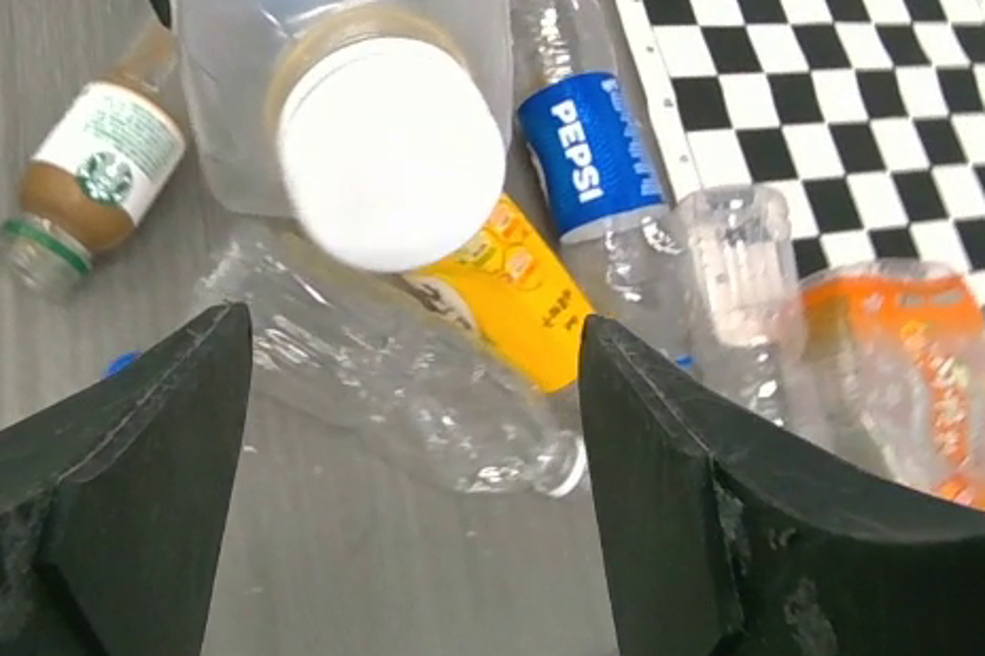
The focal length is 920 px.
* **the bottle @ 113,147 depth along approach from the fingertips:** 197 millimetres
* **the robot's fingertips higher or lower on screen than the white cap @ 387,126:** Lower
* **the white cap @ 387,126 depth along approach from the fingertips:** 34 millimetres
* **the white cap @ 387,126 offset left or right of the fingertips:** Left 4 millimetres
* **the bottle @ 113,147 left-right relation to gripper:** Left
